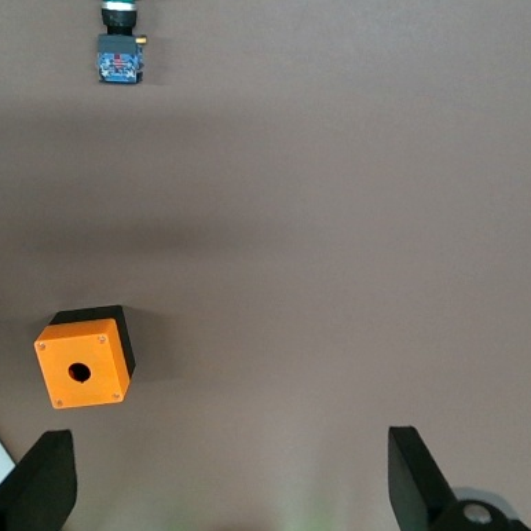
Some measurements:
State whether the green-capped button at (116, 33) appears left or right of the gripper. Answer in a sentence.
To reach the green-capped button at (116, 33), the hand has to go left.
How far forward along the tool axis does the green-capped button at (116, 33) sit relative to the gripper's fingertips? Answer in centimetres. Round it. Answer in a sentence.
To be level with the green-capped button at (116, 33), the gripper must still advance 32 cm.
Is the green-capped button at (116, 33) higher or lower than the gripper's aim point in the wrist camera, and by what distance? Answer in centimetres. Round it. Answer in a sentence.
Aligning the fingers with the green-capped button at (116, 33), as seen in the wrist camera, takes a vertical move of 21 cm up.
